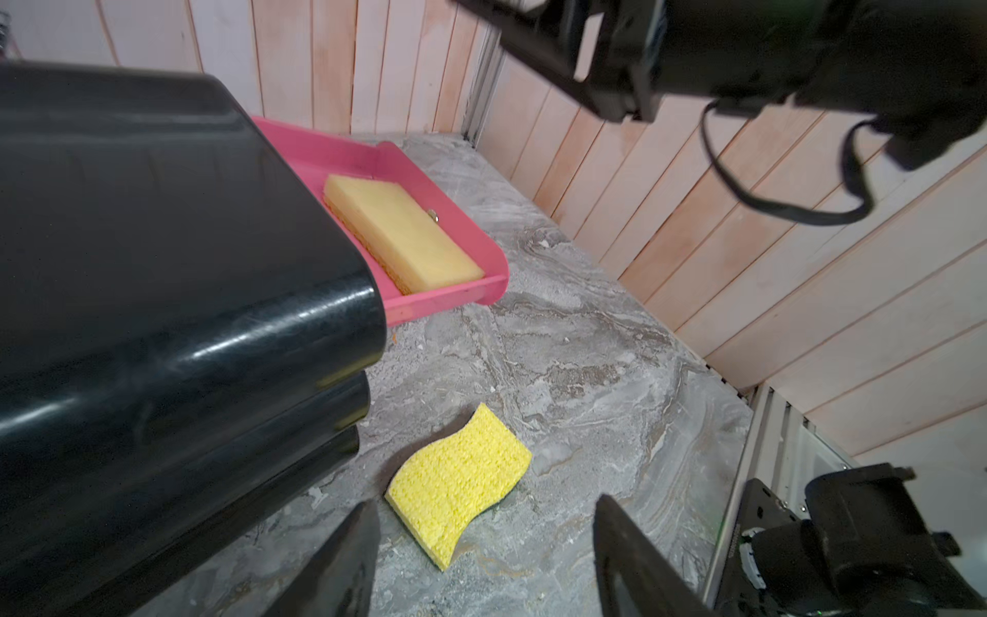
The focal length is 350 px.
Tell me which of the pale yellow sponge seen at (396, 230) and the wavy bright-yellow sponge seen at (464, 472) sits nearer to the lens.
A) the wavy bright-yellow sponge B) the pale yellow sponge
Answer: B)
